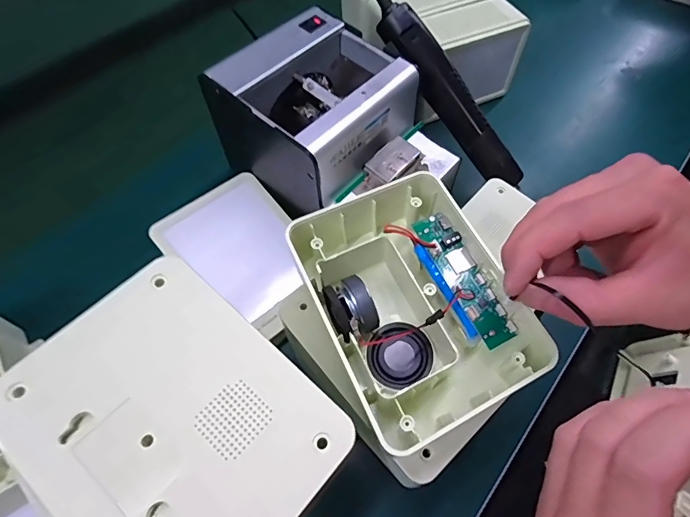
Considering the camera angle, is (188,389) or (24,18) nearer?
(188,389)

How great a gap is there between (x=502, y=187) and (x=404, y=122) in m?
0.11

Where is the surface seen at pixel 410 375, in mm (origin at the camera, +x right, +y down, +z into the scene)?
(41, 68, 266)

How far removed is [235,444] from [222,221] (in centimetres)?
23.0

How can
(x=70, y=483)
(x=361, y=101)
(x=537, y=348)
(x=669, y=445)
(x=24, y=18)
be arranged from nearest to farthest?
(x=669, y=445) < (x=70, y=483) < (x=537, y=348) < (x=361, y=101) < (x=24, y=18)

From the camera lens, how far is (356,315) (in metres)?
0.26

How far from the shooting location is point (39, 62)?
63.6 centimetres

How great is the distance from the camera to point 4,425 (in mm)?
211

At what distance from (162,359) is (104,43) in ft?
2.10

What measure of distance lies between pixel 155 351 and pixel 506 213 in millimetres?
304

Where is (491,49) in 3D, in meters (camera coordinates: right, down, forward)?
(0.172, -0.245, 0.483)

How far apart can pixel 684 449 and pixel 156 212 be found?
27.70 inches

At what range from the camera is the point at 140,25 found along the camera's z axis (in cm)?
69.7

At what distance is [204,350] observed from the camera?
8.93 inches

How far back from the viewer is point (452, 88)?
0.39 meters

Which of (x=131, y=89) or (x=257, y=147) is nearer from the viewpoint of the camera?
(x=257, y=147)

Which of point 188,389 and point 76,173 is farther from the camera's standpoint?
point 76,173

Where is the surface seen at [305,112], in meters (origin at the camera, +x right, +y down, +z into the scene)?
(-0.034, -0.136, 0.404)

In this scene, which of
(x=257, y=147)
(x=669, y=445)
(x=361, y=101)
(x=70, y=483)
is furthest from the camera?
(x=257, y=147)

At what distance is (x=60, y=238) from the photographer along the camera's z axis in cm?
61.8

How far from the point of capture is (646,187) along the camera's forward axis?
17.9 cm

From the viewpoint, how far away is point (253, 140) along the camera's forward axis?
14.35 inches

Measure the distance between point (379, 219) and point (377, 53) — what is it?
0.15m
